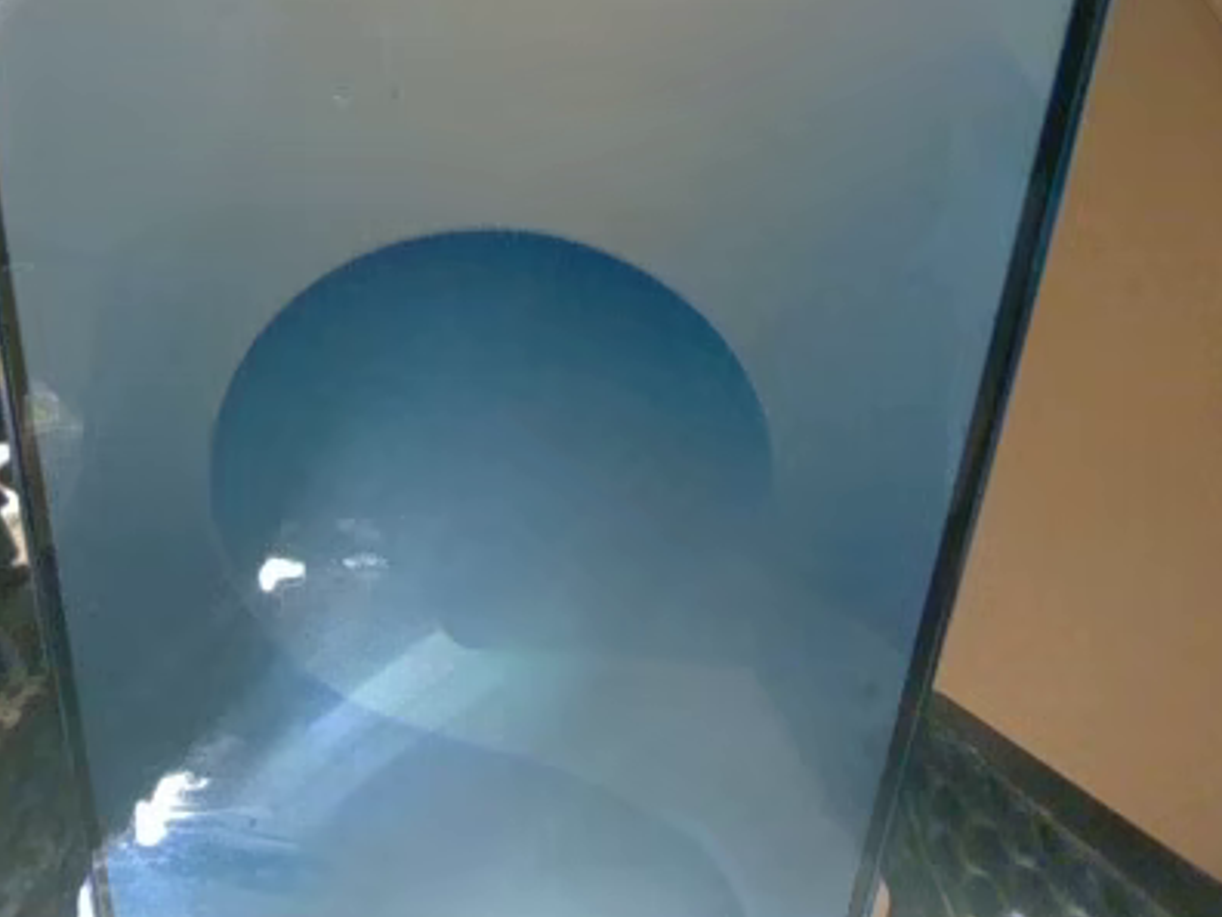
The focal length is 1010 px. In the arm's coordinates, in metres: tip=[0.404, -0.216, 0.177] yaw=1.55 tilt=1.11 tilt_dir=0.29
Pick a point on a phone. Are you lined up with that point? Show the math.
Phone: pixel (519, 137)
Spot straight below the gripper: (495, 739)
Gap right in the image ≈ 0.026 m
Gap up in the image ≈ 0.031 m
Image right, in the arm's axes = (cos(yaw), sin(yaw)) = (cos(1.55), sin(1.55)) = (0.021, 1.000)
Image up, in the arm's axes = (-sin(yaw), cos(yaw)) = (-1.000, 0.021)
Move = gap right × image right + gap up × image up = 0.026 × (0.021, 1.000) + 0.031 × (-1.000, 0.021) = (-0.030, 0.027) m
New position = tip + move = (0.404, -0.216) + (-0.030, 0.027) = (0.374, -0.189) m
Distance to move = √((-0.030)² + 0.027²) = 0.040 m
Lined up (within 0.02 m)? 0.040 ≥ 0.02, so no
